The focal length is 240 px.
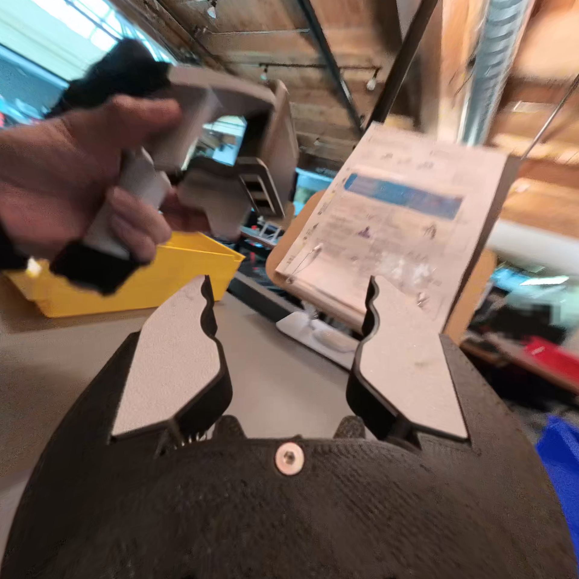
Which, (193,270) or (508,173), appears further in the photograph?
(508,173)

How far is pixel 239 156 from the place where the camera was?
0.142 metres

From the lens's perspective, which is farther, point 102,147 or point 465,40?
point 465,40

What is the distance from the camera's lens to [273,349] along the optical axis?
15.77 inches

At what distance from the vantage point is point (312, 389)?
0.339m

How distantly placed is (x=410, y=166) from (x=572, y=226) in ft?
22.847

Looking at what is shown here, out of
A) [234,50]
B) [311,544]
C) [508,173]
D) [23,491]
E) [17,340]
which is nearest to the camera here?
[311,544]

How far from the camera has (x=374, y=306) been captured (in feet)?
0.325

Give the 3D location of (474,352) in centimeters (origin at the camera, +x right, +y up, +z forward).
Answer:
(99.6, -33.9, 130.8)

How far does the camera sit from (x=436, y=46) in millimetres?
2191

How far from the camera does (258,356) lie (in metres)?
0.361

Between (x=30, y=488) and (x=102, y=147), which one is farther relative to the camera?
(x=102, y=147)

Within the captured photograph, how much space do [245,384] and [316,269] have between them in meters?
0.228

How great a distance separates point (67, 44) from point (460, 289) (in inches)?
283.26

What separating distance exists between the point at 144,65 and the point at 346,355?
47.2 centimetres

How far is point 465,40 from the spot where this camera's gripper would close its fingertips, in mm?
3225

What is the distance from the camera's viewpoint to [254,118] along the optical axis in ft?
0.473

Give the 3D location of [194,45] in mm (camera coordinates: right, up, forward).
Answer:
(-1697, 4361, 4334)

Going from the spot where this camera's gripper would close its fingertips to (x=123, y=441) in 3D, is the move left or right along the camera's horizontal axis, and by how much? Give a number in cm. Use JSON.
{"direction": "left", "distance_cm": 3.9}

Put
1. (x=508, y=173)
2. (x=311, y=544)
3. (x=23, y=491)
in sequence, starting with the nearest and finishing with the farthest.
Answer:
1. (x=311, y=544)
2. (x=23, y=491)
3. (x=508, y=173)

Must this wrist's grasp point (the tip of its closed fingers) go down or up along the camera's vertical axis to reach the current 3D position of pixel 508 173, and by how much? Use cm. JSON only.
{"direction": "up", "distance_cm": 20.7}

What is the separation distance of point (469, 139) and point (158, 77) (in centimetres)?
399.4

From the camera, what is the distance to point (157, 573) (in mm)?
37

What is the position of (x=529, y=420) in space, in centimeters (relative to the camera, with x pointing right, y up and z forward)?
(270.1, -147.7, 273.1)

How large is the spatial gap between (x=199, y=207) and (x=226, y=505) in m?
0.188

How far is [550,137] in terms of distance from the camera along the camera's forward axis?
3.072 m

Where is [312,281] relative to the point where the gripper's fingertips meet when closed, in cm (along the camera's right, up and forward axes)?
(4.0, 0.5, 27.4)
